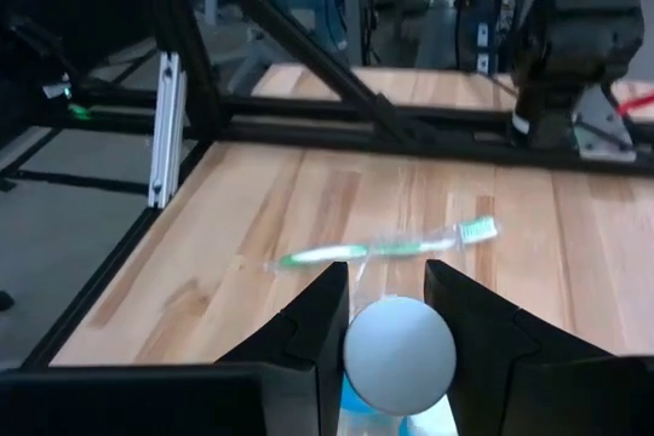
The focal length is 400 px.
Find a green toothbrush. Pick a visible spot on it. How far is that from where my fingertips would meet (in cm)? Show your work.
Where the fingertips would meet: at (394, 283), depth ≈ 10.9 cm
Green toothbrush: at (477, 230), depth ≈ 34.0 cm
Ahead = object depth - fingertip depth = 34.0 - 10.9 = 23.1 cm
Right of the fingertips ≈ 9.4 cm
Down from the fingertips ≈ -0.6 cm
Straight-line distance = √(ahead² + right² + down²) = √(23.1² + 9.4² + (-0.6)²) = 24.9 cm
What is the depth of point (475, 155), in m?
0.401
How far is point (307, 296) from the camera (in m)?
0.084
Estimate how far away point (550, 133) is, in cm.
37.2
